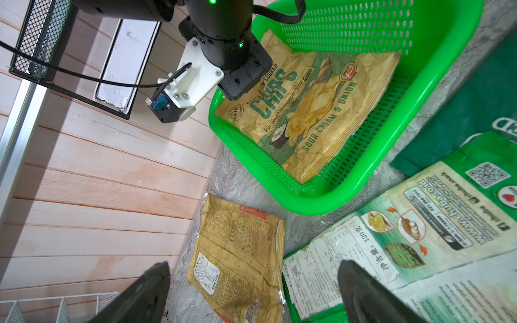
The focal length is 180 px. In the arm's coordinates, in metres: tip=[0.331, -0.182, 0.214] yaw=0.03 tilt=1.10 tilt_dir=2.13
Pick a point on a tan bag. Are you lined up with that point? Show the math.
Tan bag: at (234, 271)
Where the gripper would land if lowered straight down: (366, 255)
Gap right in the image ≈ -0.239 m
Gap up in the image ≈ -0.031 m
Image right, in the arm's axes = (cos(yaw), sin(yaw)) = (cos(0.03), sin(0.03)) = (1.000, 0.030)
Image up, in the arm's axes = (-sin(yaw), cos(yaw)) = (-0.030, 1.000)
Move = gap right · image right + gap up · image up = -0.239 · (1.000, 0.030) + (-0.031) · (-0.030, 1.000) = (-0.238, -0.038) m
New position = tip + move = (0.331, -0.182) + (-0.238, -0.038) = (0.093, -0.220) m
Length of the move = √((-0.238)² + (-0.038)²) = 0.241 m
Lined up (within 0.02 m)? 0.241 ≥ 0.02, so no
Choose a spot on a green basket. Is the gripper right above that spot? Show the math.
Green basket: at (424, 28)
Where the gripper would land if lowered straight down: (366, 255)
Gap right in the image ≈ 0.118 m
Gap up in the image ≈ 0.210 m
Image right, in the arm's axes = (cos(yaw), sin(yaw)) = (cos(0.03), sin(0.03)) = (1.000, 0.030)
Image up, in the arm's axes = (-sin(yaw), cos(yaw)) = (-0.030, 1.000)
Move = gap right · image right + gap up · image up = 0.118 · (1.000, 0.030) + 0.210 · (-0.030, 1.000) = (0.112, 0.214) m
New position = tip + move = (0.331, -0.182) + (0.112, 0.214) = (0.443, 0.032) m
Length of the move = √(0.112² + 0.214²) = 0.242 m
Lined up (within 0.02 m)? 0.242 ≥ 0.02, so no
